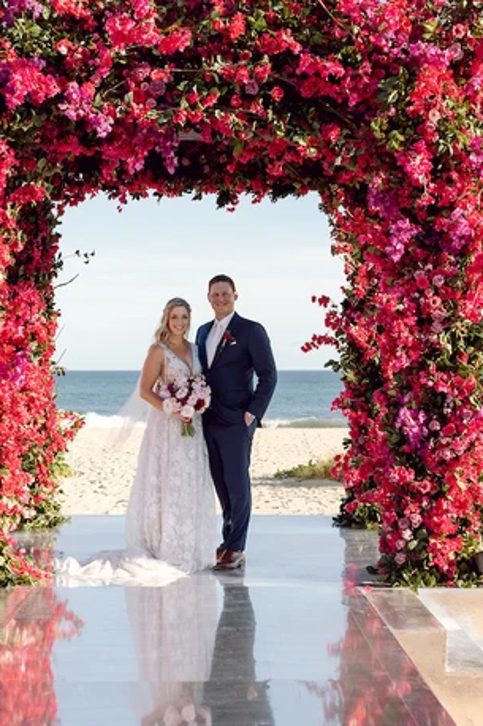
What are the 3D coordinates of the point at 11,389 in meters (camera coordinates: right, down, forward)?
(-1.41, 0.16, 6.47)

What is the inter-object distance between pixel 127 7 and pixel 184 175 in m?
1.43

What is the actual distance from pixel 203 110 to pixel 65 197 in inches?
70.0

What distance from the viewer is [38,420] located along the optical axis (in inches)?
343

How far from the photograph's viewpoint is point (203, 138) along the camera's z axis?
640 cm

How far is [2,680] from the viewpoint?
15.7 feet

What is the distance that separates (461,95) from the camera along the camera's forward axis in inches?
249

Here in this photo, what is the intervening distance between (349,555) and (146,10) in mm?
4188

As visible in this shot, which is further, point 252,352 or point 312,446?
point 312,446

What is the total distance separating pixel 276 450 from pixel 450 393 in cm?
2048

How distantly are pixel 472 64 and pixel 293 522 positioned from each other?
4864mm

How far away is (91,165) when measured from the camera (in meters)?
7.42

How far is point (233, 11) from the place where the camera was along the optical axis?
626 cm

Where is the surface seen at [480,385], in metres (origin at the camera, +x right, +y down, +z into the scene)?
(1.45, 0.14, 6.54)

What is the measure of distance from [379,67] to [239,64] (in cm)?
82

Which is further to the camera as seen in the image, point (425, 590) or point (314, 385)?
point (314, 385)

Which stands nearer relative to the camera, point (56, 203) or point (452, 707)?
point (452, 707)

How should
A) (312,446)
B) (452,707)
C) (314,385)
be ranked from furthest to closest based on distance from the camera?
1. (314,385)
2. (312,446)
3. (452,707)

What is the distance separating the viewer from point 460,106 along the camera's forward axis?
6.28 metres

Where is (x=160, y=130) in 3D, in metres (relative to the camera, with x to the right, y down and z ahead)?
(-0.48, -1.36, 6.29)

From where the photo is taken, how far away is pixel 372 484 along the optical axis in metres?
9.14

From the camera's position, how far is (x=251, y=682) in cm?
478

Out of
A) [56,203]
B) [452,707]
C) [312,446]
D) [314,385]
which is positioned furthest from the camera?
[314,385]
